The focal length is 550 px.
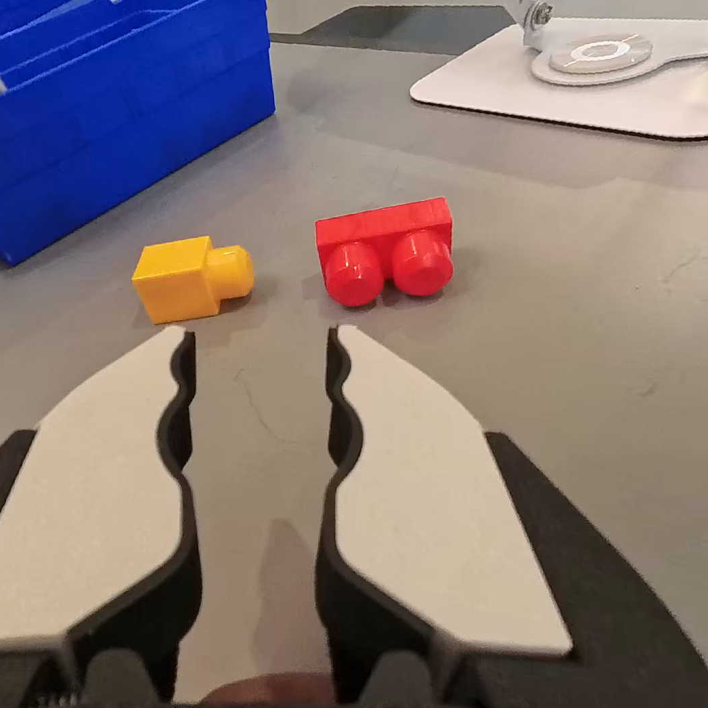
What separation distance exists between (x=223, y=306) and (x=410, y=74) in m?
0.32

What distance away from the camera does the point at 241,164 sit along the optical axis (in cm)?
41.9

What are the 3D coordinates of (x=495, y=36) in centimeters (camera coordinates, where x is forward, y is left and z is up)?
(51.1, -11.4, 27.5)

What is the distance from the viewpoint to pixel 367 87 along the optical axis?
49.1cm

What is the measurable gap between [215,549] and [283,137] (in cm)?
35.4

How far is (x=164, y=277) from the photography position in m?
0.27

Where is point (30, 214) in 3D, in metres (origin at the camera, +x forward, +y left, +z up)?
(0.350, 0.227, 0.098)

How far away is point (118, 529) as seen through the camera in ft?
0.23

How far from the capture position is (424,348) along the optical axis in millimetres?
251

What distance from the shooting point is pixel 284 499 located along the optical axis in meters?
0.20

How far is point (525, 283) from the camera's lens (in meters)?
0.27

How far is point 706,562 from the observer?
174mm

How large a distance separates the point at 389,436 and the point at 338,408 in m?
0.01

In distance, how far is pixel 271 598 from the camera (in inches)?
6.90

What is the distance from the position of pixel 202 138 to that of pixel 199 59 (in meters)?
0.06

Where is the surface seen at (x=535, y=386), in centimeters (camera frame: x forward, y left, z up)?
(22.8, -6.8, -1.3)
